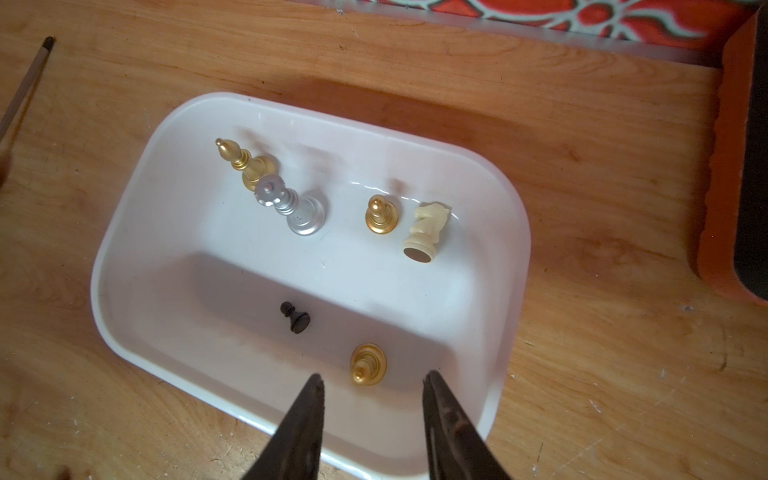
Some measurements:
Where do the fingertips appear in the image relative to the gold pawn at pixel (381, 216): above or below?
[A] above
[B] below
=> B
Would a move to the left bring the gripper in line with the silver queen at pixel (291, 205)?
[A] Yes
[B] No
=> A
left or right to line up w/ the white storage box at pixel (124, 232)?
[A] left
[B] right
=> A
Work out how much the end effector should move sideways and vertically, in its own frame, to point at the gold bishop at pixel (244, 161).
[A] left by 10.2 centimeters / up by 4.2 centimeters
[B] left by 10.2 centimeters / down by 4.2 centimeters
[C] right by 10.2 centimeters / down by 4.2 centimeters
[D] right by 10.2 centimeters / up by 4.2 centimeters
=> A
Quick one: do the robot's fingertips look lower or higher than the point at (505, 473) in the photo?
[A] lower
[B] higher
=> B
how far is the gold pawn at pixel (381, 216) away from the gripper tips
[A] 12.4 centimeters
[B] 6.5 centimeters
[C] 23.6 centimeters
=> A
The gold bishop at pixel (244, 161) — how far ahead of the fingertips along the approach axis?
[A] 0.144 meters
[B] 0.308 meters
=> A
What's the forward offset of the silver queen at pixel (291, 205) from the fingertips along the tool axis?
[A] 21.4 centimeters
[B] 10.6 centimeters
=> B
